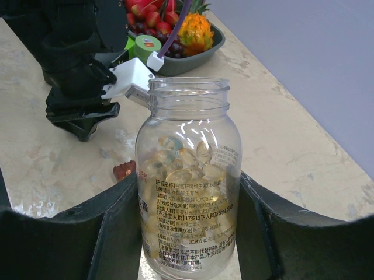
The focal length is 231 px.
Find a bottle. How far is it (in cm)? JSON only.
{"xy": [187, 134], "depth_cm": 8.8}
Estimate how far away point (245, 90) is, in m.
0.62
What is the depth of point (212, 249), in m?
0.10
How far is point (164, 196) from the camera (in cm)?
9.1
